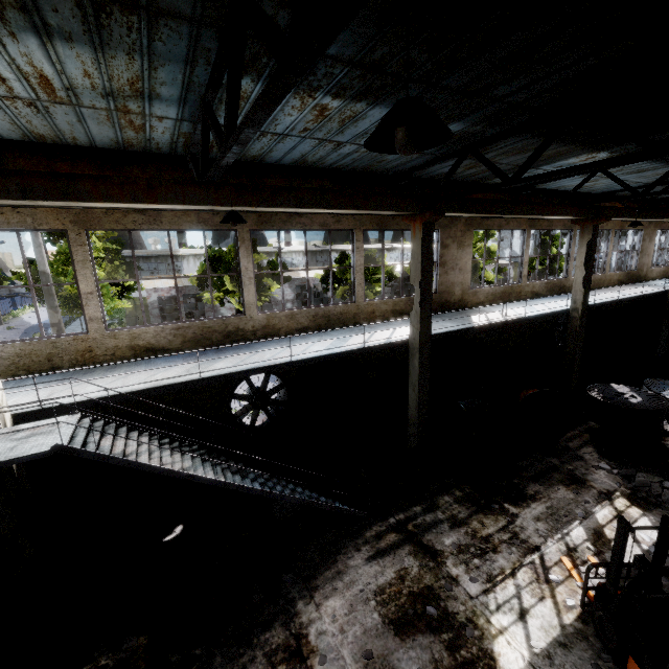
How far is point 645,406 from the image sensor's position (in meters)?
10.5

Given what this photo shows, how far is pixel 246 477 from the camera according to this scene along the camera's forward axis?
23.5 feet

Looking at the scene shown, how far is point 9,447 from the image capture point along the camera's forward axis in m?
5.14

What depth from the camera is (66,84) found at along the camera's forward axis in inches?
211

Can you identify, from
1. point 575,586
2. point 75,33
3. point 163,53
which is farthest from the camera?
point 575,586

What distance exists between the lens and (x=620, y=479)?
9.87 metres

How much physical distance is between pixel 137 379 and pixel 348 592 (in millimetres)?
6578

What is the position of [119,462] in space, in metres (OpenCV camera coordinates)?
(-3.56, 2.12, 5.55)

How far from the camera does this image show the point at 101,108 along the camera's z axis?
620 centimetres

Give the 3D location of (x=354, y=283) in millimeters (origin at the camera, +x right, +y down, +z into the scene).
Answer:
(752, -1870, 12336)

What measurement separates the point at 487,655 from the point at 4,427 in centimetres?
932

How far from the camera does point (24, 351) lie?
819cm

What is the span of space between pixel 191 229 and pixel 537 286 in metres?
16.8

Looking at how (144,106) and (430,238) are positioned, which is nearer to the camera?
(144,106)

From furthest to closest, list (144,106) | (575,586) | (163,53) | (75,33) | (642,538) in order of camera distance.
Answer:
(642,538) → (575,586) → (144,106) → (163,53) → (75,33)

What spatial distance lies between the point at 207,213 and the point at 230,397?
561 cm

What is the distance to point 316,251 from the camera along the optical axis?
5822 centimetres

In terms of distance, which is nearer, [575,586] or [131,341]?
[575,586]

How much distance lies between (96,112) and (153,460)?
261 inches

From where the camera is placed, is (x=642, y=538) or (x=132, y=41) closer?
(x=132, y=41)

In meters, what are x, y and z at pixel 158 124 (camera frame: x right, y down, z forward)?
(-3.70, -4.41, 7.04)

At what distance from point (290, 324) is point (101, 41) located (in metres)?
7.94

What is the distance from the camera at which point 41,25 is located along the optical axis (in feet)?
13.4
